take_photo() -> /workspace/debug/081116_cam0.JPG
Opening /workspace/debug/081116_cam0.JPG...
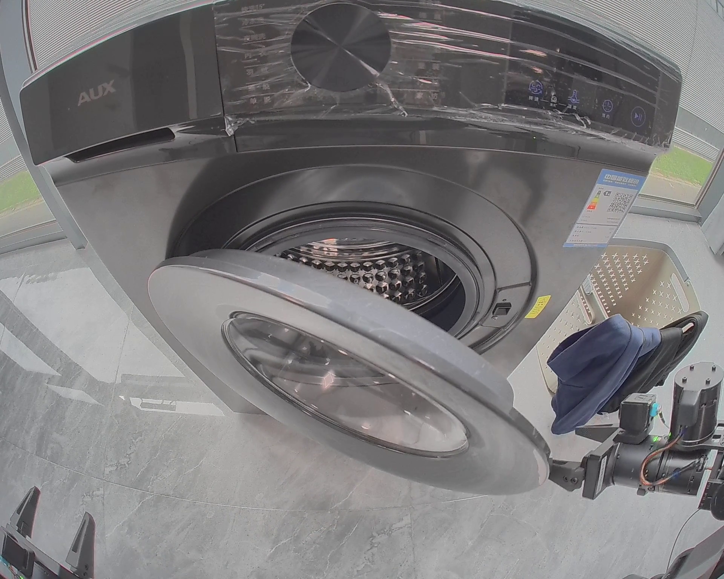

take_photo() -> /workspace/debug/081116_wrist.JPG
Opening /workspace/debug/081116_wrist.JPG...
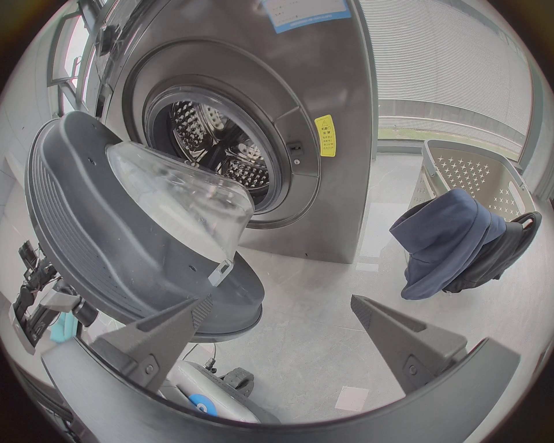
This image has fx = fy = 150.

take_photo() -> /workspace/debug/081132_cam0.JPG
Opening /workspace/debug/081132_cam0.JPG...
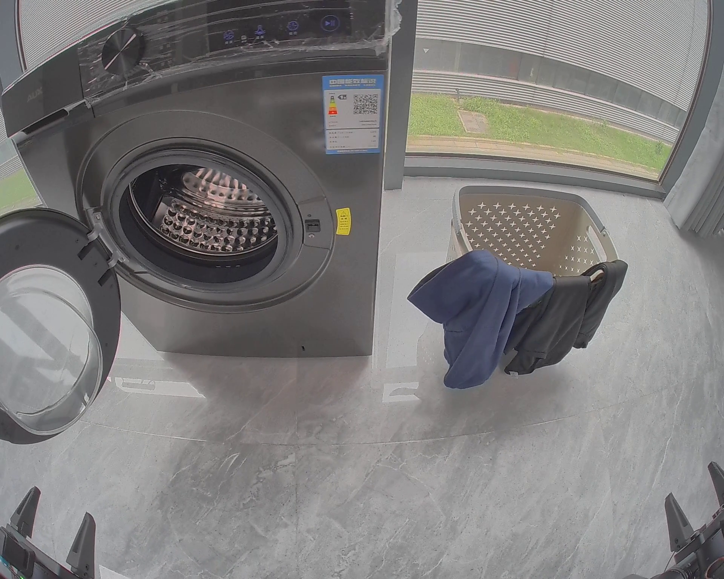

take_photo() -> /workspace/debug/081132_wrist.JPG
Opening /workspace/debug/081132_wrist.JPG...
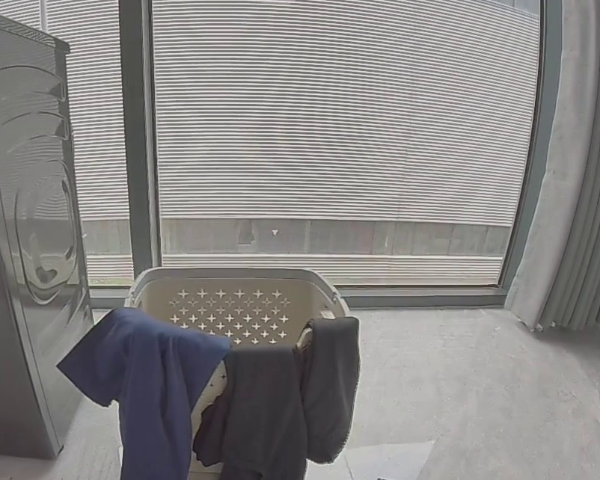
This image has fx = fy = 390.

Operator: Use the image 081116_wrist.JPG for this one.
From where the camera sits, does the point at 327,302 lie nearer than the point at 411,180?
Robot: Yes
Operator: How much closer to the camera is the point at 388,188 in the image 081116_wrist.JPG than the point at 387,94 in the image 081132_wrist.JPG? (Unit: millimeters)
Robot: 708 millimetres
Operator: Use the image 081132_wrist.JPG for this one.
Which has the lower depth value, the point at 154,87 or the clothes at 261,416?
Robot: The clothes at 261,416
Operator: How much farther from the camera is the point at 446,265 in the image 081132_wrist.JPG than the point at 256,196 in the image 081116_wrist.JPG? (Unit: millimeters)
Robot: 1207 millimetres
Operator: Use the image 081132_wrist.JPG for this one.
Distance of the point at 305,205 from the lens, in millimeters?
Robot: 1382 millimetres
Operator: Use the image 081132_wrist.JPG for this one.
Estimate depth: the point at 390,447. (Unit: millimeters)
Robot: 816 millimetres
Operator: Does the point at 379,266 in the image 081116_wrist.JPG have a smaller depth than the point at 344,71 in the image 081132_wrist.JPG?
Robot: Yes
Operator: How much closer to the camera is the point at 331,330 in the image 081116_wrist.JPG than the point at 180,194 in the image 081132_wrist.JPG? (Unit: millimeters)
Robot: 859 millimetres
